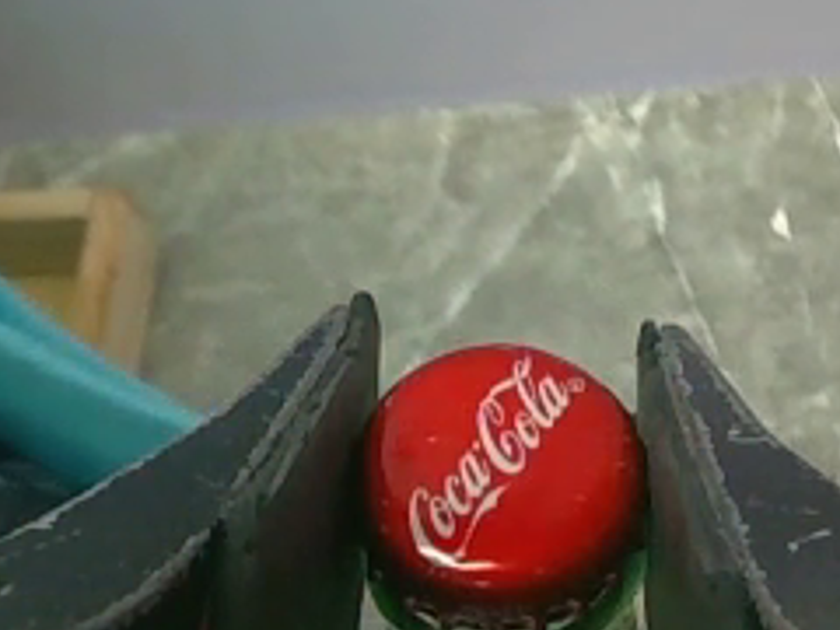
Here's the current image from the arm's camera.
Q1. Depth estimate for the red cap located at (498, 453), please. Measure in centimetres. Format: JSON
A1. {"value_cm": 11.2}

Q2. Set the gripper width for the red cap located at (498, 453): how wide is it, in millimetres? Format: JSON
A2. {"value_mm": 19}

